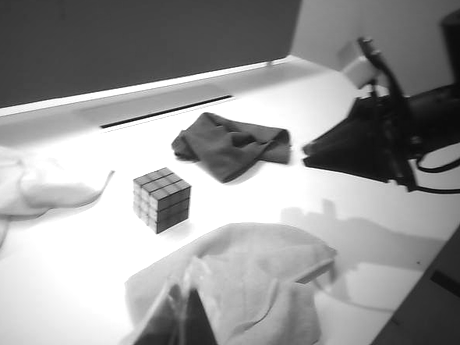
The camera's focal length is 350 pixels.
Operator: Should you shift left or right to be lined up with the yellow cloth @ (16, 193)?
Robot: Left.
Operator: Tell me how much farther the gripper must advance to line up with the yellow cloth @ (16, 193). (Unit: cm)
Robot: About 30.5 cm.
